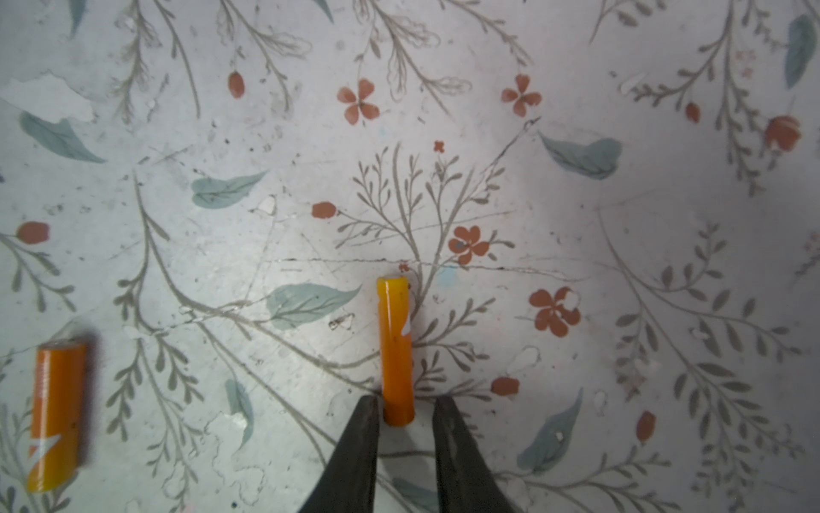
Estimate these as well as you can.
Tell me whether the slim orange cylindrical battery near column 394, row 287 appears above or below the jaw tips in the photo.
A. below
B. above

B

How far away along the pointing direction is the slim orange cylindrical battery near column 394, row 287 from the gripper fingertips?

0.6 inches.

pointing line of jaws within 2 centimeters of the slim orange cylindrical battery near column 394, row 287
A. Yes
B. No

B

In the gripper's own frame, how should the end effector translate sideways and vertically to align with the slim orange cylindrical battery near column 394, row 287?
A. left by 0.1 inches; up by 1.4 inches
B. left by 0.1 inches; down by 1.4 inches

A

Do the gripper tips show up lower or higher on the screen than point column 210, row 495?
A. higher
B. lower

A

